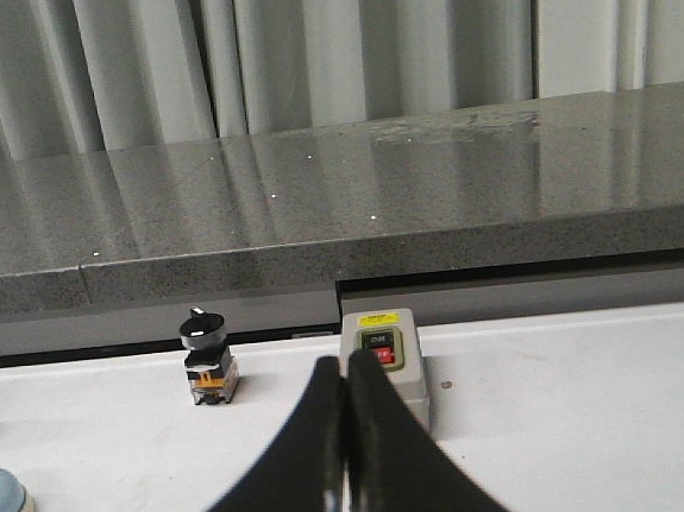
The spot at (248, 284) has a depth from the camera of 0.525m.
The estimated depth of the spot at (67, 101) from the camera is 1.119m.
Between the spot at (372, 339) and the spot at (487, 103), the lens is nearest to the spot at (372, 339).
The spot at (387, 16) has a depth from the camera of 1.075m.
Looking through the camera, the spot at (324, 92) is about 1.125m away.
The depth at the spot at (143, 25) is 1.057m.
